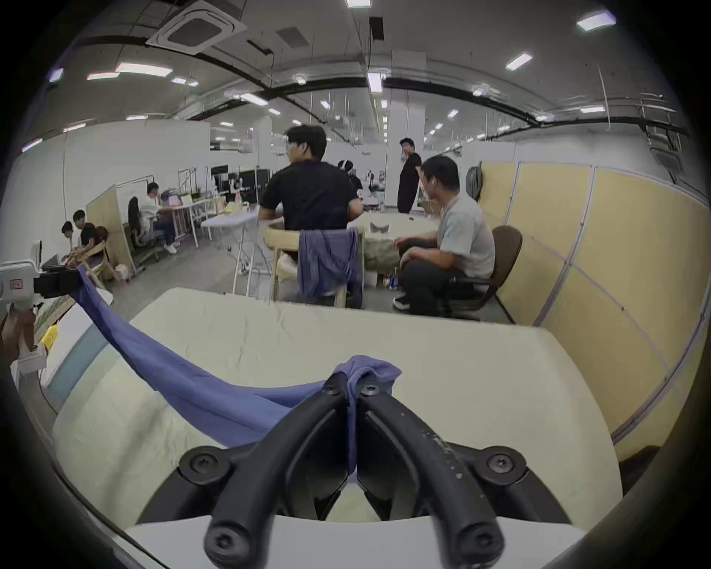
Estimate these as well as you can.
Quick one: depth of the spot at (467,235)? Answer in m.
Roughly 0.902 m.
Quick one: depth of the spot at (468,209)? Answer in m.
Roughly 0.906 m.
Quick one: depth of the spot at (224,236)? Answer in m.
Roughly 3.363 m.
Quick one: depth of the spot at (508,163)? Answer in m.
Roughly 1.566 m.
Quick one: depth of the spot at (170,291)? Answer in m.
Roughly 0.855 m.
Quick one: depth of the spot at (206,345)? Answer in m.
Roughly 0.597 m.
